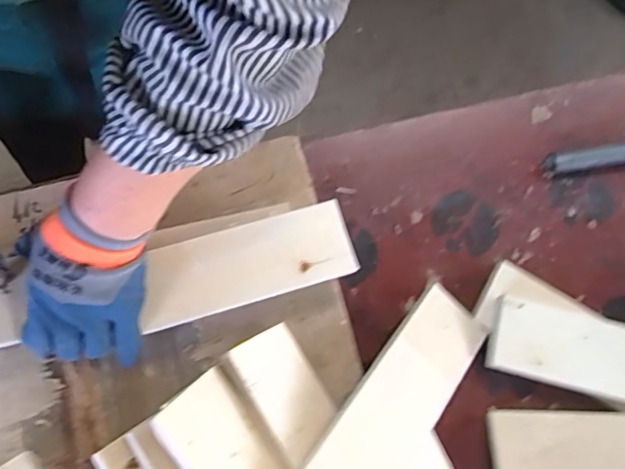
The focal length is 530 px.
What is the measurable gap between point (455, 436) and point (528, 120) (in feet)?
1.138

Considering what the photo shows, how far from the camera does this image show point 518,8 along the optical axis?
150.4cm

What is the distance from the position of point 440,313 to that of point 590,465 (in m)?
0.182

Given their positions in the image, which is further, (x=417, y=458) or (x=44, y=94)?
(x=44, y=94)

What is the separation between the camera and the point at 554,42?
1.464 metres

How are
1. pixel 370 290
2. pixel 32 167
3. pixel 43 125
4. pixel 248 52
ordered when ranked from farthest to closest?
pixel 32 167
pixel 43 125
pixel 370 290
pixel 248 52

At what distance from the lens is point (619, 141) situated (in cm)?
57.8

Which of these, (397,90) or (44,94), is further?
(397,90)

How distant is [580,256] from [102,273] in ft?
1.539

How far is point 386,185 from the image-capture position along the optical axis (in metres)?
0.565

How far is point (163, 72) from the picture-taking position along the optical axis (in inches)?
11.71

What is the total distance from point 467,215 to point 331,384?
0.227 metres

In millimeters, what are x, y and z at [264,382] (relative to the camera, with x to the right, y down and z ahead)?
(-41, 125, 440)

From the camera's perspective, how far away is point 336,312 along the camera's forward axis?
51.2cm

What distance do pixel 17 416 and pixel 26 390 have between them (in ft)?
0.076

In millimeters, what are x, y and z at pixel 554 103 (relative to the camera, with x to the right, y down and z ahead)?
(266, -144, 601)

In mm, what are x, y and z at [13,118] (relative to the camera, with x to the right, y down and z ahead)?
(-405, -158, 693)

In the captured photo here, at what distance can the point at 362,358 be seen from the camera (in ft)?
1.655

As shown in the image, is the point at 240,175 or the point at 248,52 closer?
the point at 248,52

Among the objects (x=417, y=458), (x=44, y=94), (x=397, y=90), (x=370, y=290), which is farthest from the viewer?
(x=397, y=90)

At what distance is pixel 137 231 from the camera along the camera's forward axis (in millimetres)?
397

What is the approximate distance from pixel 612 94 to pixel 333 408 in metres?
0.453

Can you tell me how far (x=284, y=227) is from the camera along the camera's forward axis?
478 mm
